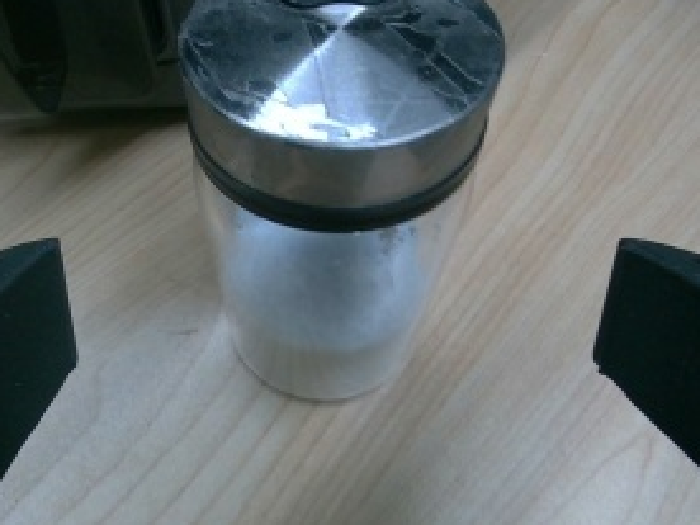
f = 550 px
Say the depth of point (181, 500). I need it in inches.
About 6.1 inches from the camera.

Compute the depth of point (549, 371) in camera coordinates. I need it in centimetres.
The camera is 18.7 centimetres from point (549, 371).

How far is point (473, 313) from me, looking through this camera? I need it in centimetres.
Estimated at 19.6 centimetres.

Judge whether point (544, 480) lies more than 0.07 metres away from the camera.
Yes

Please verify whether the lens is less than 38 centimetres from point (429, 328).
Yes

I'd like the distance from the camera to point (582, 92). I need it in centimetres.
Estimated at 26.4 centimetres.

